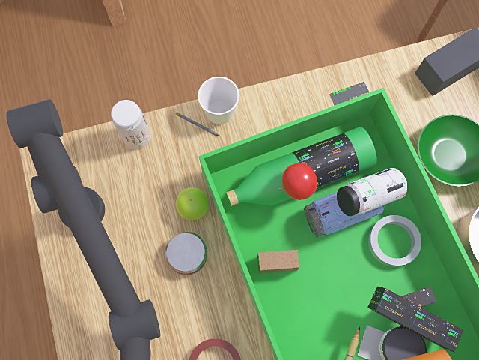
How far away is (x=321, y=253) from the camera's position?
4.010ft

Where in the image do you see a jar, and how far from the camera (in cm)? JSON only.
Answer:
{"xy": [130, 124], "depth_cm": 115.8}

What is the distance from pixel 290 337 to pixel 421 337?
0.252 meters

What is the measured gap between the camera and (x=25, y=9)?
237.5 cm

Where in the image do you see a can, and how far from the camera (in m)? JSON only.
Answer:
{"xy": [185, 253], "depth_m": 1.192}

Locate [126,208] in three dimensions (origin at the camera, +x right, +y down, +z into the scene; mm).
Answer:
(-241, 61, 1253)

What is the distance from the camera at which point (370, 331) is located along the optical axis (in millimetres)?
1176

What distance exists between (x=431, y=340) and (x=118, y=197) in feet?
2.250

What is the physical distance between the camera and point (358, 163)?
1.199 metres

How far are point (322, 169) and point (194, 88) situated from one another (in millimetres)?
1190

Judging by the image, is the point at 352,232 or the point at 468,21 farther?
the point at 468,21

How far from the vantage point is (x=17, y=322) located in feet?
6.691

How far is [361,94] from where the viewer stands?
1322mm

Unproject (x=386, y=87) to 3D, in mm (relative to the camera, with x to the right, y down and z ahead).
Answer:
(331, -208, 1327)

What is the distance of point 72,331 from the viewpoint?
1.185 meters

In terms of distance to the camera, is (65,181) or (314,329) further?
(314,329)

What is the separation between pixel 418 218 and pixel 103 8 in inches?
64.99

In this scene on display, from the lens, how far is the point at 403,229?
1236 millimetres

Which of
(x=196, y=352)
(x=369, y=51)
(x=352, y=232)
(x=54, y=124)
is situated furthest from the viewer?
(x=369, y=51)
